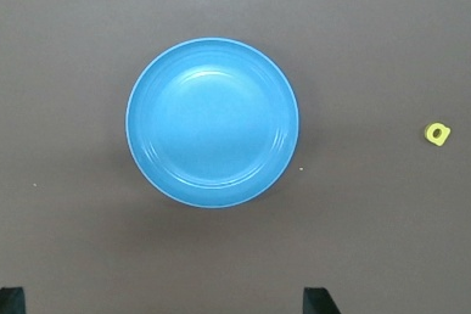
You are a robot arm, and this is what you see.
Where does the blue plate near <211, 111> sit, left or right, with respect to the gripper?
right

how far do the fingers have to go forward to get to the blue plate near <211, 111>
around 40.0 centimeters

